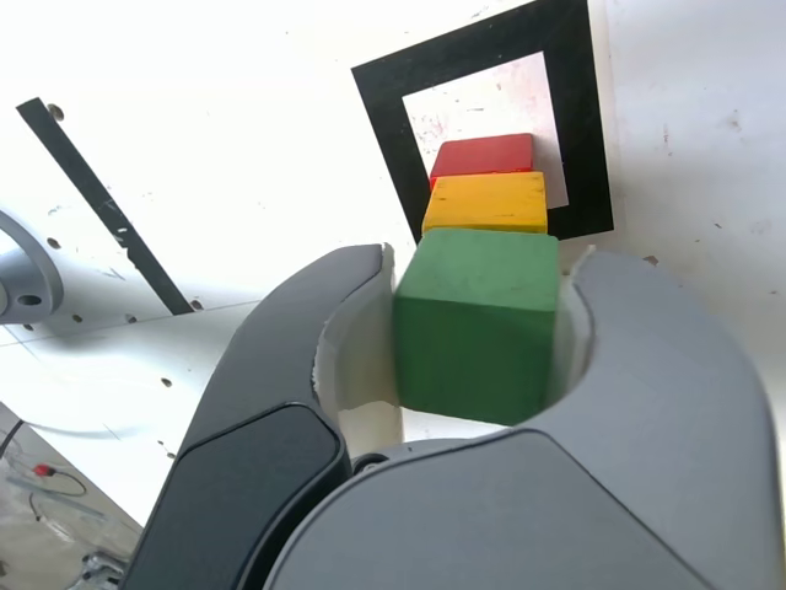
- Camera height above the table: 0.220 m.
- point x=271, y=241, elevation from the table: 0.000 m.
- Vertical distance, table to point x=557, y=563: 0.195 m.
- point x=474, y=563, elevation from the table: 0.196 m.
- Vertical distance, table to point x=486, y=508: 0.190 m.
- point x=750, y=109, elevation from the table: 0.000 m.
